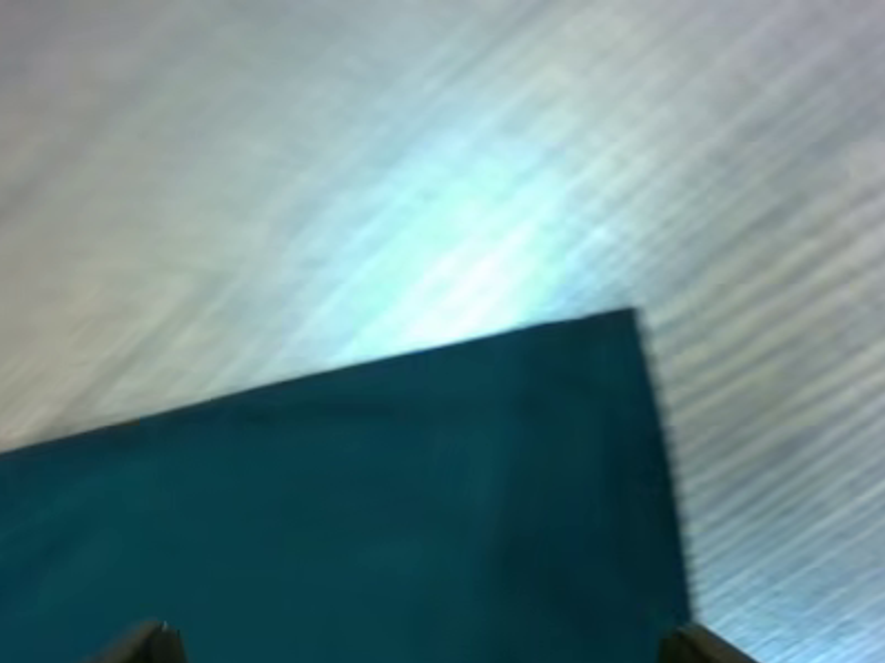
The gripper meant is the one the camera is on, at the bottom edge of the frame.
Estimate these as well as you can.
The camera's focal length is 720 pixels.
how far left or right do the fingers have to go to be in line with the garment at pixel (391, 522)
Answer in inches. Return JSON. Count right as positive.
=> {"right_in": -0.4}
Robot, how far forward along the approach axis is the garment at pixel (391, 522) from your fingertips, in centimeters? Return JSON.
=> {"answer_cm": 16.5}
